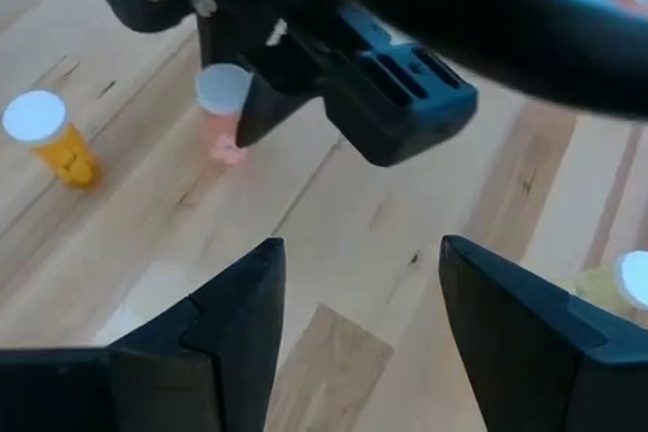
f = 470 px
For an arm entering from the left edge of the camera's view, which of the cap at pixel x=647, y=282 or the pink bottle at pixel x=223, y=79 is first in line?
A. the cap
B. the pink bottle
B
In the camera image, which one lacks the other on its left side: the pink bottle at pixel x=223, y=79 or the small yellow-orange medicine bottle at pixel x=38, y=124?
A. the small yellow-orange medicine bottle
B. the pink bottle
A
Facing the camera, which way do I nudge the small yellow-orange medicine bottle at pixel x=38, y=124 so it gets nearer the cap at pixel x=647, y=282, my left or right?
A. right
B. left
B
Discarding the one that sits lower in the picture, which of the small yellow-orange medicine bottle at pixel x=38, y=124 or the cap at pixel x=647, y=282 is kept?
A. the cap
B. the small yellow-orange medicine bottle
B
